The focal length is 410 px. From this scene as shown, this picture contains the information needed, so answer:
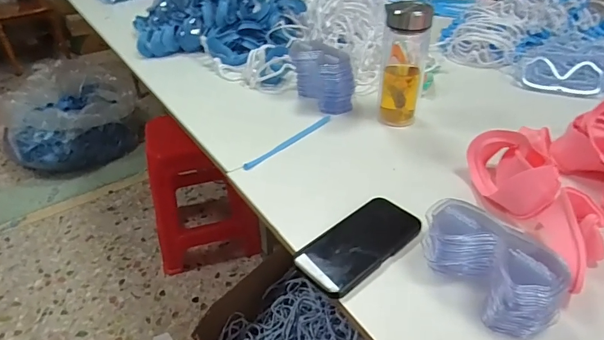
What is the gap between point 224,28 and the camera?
108.3cm

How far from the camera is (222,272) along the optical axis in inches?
59.32

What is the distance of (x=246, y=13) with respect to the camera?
1.08 meters

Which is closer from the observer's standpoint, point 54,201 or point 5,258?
point 5,258

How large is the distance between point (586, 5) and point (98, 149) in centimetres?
203.0

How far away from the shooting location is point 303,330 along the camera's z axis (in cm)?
107.0

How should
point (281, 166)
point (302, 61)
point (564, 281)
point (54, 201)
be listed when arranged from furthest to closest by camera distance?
1. point (54, 201)
2. point (302, 61)
3. point (281, 166)
4. point (564, 281)

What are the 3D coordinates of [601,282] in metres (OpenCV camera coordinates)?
(0.339, 0.128, 0.465)

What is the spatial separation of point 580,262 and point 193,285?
1.27m

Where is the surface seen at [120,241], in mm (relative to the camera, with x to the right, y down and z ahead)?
(-728, 288, 1650)

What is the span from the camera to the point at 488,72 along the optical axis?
0.95 m

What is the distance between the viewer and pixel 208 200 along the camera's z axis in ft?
6.08

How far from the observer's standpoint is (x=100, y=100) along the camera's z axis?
7.210 ft

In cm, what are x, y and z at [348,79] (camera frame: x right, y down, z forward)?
(8.8, -16.9, 76.9)

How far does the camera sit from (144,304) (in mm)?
1404

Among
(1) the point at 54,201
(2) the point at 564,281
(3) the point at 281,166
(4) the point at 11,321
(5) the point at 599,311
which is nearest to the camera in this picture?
(2) the point at 564,281

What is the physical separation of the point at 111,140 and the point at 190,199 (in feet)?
1.88

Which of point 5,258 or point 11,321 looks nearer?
point 11,321

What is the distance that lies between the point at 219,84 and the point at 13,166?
1.80 metres

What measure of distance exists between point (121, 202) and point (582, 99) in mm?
1751

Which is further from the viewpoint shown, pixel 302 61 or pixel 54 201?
pixel 54 201

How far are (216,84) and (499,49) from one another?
26.99 inches

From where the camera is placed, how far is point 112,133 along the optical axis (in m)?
2.09
